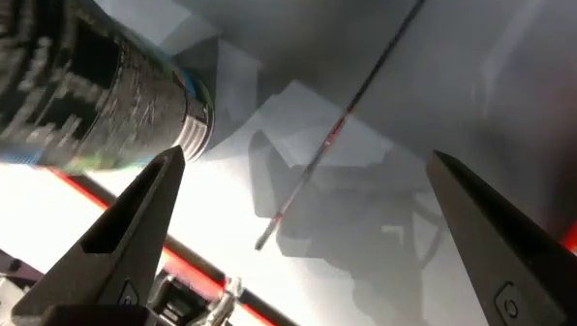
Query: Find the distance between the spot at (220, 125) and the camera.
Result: about 0.204 metres
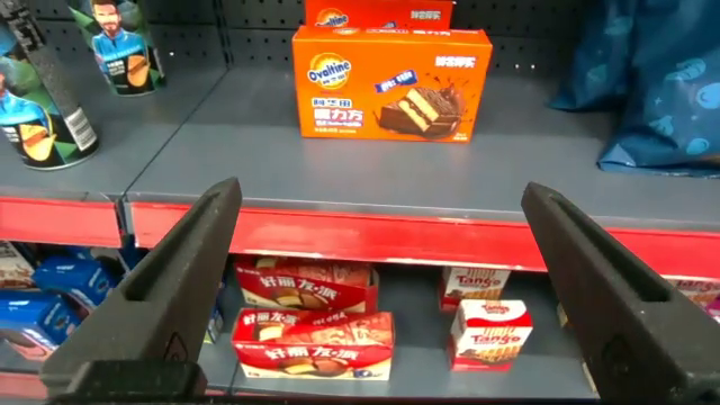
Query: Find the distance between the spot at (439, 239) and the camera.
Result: about 0.305 metres
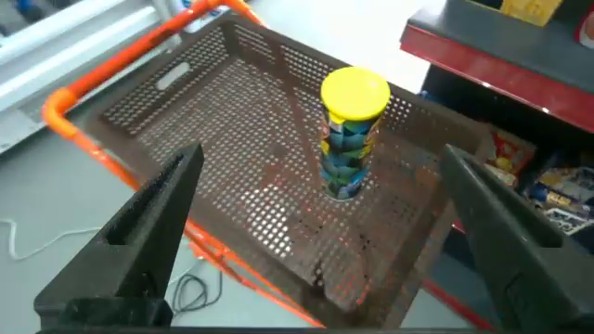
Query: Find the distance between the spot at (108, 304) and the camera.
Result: about 0.065 metres
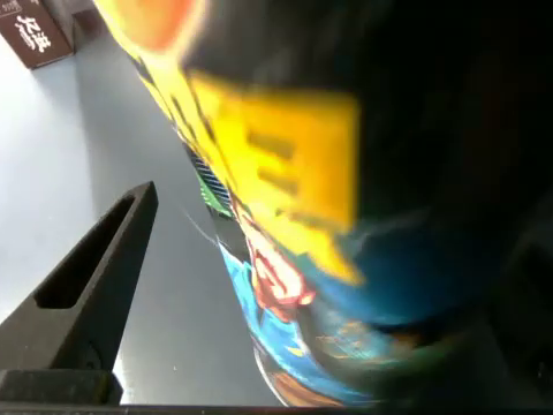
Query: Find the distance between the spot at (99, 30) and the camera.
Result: about 0.359 metres
